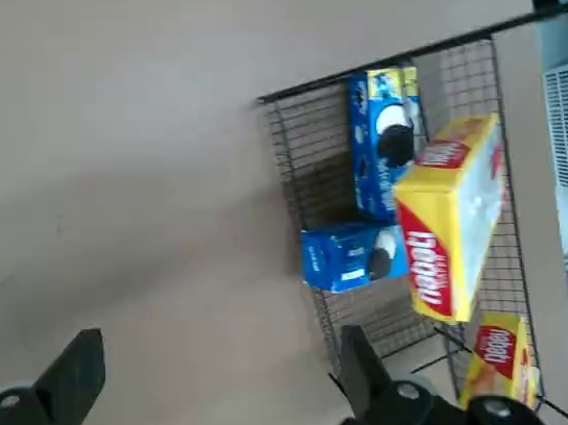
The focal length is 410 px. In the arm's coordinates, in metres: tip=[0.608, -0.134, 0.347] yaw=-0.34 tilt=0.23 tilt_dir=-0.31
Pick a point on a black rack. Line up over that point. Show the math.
Black rack: pixel (315, 160)
Going straight down, the gripper lands at: (178, 205)
Error right in the picture ≈ 0.174 m
Error up in the picture ≈ 0.050 m
Picture right, in the arm's axes = (cos(yaw), sin(yaw)) = (cos(-0.34), sin(-0.34)) = (0.943, -0.333)
Picture up, in the arm's axes = (-sin(yaw), cos(yaw)) = (0.333, 0.943)
Move = error right × picture right + error up × picture up = 0.174 × (0.943, -0.333) + 0.050 × (0.333, 0.943) = (0.181, -0.011) m
Goal = tip + move = (0.608, -0.134) + (0.181, -0.011) = (0.789, -0.145) m
Length of the move = √(0.181² + (-0.011)²) = 0.181 m
Lined up before moving (within 0.02 m)? 0.181 ≥ 0.02, so no
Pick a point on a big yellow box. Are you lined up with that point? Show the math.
Big yellow box: pixel (445, 224)
Going straight down, the gripper lands at: (178, 205)
Error right in the picture ≈ 0.139 m
Error up in the picture ≈ 0.024 m (measured in the arm's xy plane; from this camera angle, the point appears below the landing spot)
Picture right, in the arm's axes = (cos(yaw), sin(yaw)) = (cos(-0.34), sin(-0.34)) = (0.943, -0.333)
Picture up, in the arm's axes = (-sin(yaw), cos(yaw)) = (0.333, 0.943)
Move = error right × picture right + error up × picture up = 0.139 × (0.943, -0.333) + 0.024 × (0.333, 0.943) = (0.139, -0.024) m
Goal = tip + move = (0.608, -0.134) + (0.139, -0.024) = (0.747, -0.158) m
Length of the move = √(0.139² + (-0.024)²) = 0.141 m
Lined up (within 0.02 m)? 0.141 ≥ 0.02, so no
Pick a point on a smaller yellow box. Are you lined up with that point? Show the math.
Smaller yellow box: pixel (499, 357)
Going straight down, the gripper lands at: (178, 205)
Error right in the picture ≈ 0.273 m
Error up in the picture ≈ -0.123 m
Picture right, in the arm's axes = (cos(yaw), sin(yaw)) = (cos(-0.34), sin(-0.34)) = (0.943, -0.333)
Picture up, in the arm's axes = (-sin(yaw), cos(yaw)) = (0.333, 0.943)
Move = error right × picture right + error up × picture up = 0.273 × (0.943, -0.333) + (-0.123) × (0.333, 0.943) = (0.216, -0.207) m
Goal = tip + move = (0.608, -0.134) + (0.216, -0.207) = (0.824, -0.341) m
Length of the move = √(0.216² + (-0.207)²) = 0.299 m
Lined up (within 0.02 m)? 0.299 ≥ 0.02, so no
